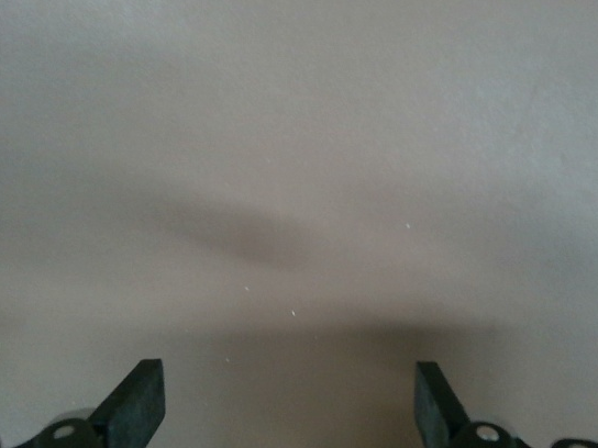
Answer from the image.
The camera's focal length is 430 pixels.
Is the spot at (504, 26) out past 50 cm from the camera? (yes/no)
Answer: no
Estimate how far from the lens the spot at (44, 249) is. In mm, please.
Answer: 280 mm
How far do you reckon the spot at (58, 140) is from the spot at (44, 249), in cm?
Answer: 7.3 cm
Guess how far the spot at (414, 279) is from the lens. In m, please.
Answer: 0.278 m
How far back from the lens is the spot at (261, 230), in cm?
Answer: 27.1 cm
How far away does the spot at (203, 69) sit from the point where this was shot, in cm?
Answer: 24.5 cm
